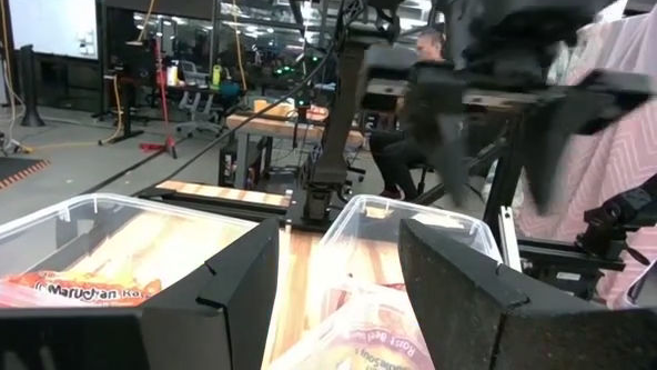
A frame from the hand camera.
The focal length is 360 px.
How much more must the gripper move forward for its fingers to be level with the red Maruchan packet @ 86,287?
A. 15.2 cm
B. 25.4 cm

A

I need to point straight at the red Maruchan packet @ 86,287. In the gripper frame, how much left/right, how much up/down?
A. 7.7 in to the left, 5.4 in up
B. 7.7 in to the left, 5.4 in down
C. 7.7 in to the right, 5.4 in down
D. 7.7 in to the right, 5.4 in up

B

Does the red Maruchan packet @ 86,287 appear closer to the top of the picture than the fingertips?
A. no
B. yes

A

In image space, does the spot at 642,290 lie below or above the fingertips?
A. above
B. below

B

